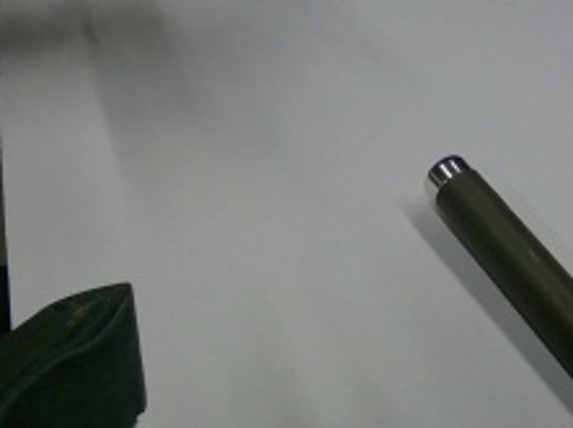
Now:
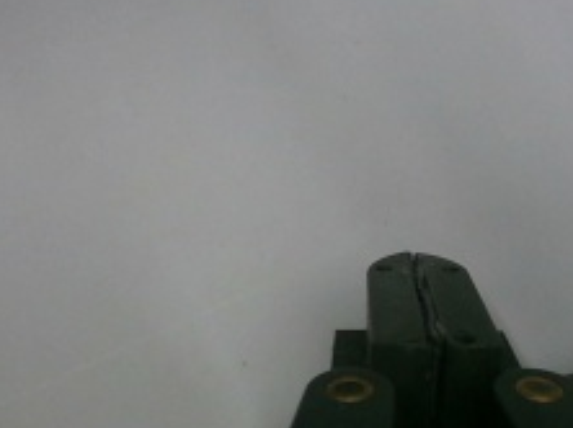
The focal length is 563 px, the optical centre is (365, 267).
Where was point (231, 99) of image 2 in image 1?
[290, 223]
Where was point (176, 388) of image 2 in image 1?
[244, 385]
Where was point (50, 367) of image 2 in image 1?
[161, 371]
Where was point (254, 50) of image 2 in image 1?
[306, 197]
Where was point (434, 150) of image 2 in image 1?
[418, 254]
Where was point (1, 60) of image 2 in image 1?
[148, 199]
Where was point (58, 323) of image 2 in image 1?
[169, 345]
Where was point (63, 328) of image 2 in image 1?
[172, 348]
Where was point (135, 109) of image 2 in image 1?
[230, 227]
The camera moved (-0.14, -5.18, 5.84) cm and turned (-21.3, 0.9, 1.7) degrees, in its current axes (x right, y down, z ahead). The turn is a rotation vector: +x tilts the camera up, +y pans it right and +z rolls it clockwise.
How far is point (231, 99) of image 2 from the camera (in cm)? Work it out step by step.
In image 1: (290, 223)
Lens distortion: small
Corrected for the turn = (290, 223) rotated by (21.3, -0.9, -1.7) degrees = (268, -2)
Disparity in y = -2 - 99 = -101 px
Pixels from centre = -2 - 267 = -269 px
Depth = (focal length · move down - pixels from centre · move ahead) / disparity = (563 · (-5.18) - (-269) · 5.84) / (-101) = (-2916.34 - (-1570.96)) / (-101) = -1345.38 / (-101) = 13.3 cm
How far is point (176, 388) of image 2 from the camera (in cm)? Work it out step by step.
In image 1: (244, 385)
Lens distortion: small
Corrected for the turn = (244, 385) rotated by (21.3, -0.9, -1.7) degrees = (236, 177)
Disparity in y = 177 - 388 = -211 px
Pixels from centre = 177 - 267 = -90 px
Depth = (focal length · move down - pixels from centre · move ahead) / disparity = (563 · (-5.18) - (-90) · 5.84) / (-211) = (-2916.34 - (-525.6)) / (-211) = -2390.74 / (-211) = 11.3 cm
